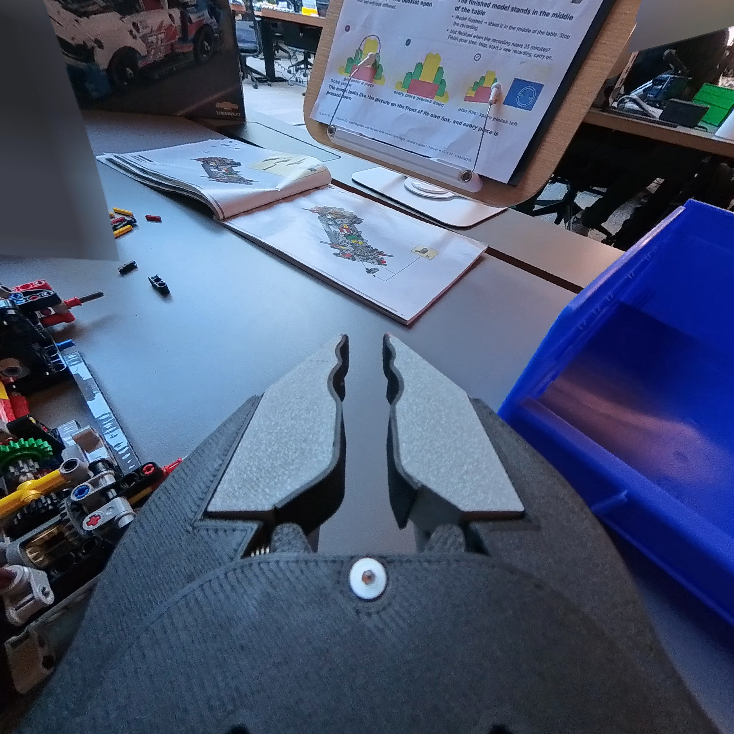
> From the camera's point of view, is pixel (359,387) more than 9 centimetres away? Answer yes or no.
Yes
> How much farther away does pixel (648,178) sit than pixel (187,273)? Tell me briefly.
My estimate is 113.3 centimetres.
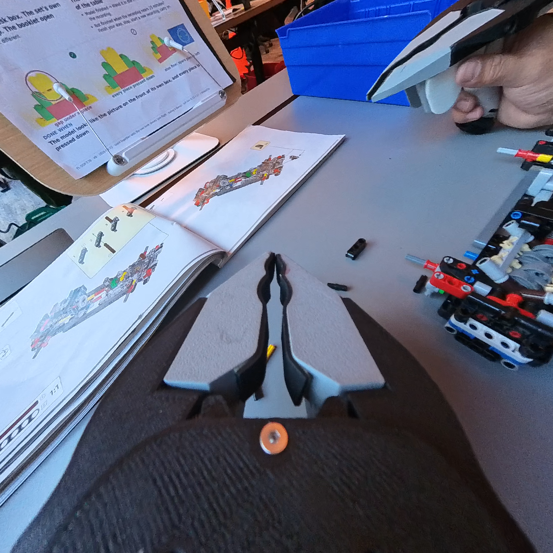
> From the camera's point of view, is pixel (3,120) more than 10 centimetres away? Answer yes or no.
Yes
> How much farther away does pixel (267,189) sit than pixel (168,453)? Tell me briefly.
My estimate is 25.3 centimetres.
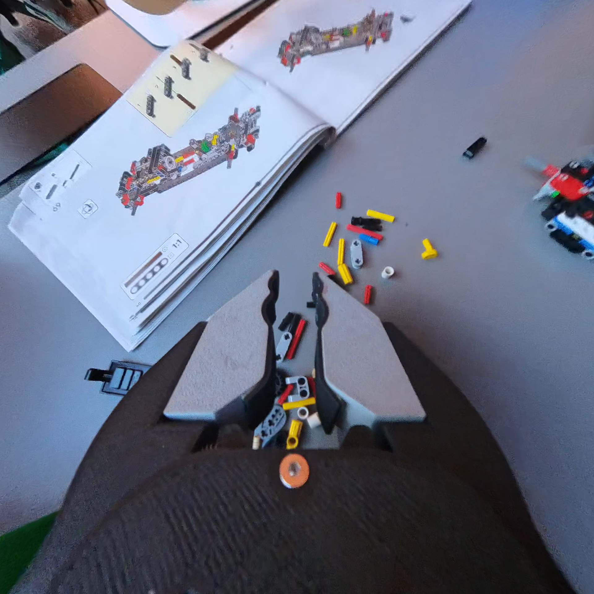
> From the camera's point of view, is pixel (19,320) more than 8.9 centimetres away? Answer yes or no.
Yes
